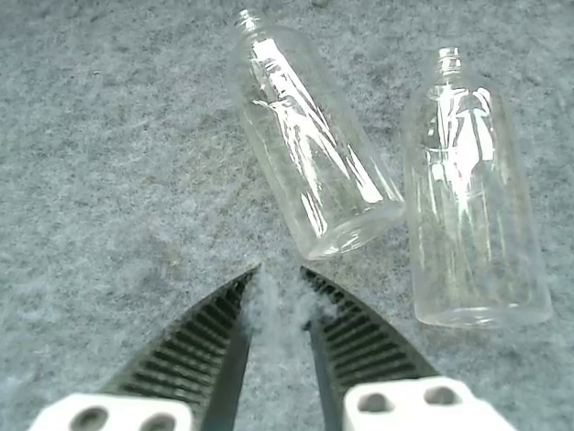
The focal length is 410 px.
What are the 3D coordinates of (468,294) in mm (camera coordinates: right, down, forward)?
(70, 31, 162)

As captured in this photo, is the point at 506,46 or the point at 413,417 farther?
the point at 506,46

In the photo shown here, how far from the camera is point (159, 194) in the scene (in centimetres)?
18.2

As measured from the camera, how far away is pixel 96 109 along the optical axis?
7.86 inches

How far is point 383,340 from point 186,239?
0.10 meters

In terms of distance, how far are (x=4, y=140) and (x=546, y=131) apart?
250mm

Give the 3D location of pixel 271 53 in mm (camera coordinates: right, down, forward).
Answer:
(-6, -65, 167)

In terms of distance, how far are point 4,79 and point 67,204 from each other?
83 millimetres

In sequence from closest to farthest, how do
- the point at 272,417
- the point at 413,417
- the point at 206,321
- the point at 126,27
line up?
the point at 413,417
the point at 206,321
the point at 272,417
the point at 126,27

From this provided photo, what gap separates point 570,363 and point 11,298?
217mm

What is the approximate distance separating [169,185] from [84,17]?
114 mm

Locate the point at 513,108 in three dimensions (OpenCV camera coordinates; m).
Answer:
(0.105, -0.050, 0.193)

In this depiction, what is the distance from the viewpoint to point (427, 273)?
165 millimetres

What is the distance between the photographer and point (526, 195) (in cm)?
17.7

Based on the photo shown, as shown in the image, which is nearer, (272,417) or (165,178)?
(272,417)

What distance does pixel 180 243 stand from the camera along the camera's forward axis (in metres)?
0.17

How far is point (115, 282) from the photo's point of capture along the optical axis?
168 millimetres

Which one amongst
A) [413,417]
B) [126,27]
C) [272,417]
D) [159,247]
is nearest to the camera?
[413,417]

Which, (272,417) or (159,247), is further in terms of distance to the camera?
(159,247)

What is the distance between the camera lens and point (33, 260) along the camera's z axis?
0.566ft

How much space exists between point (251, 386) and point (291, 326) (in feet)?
0.08

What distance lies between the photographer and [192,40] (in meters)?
0.21

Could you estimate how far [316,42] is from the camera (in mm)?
211
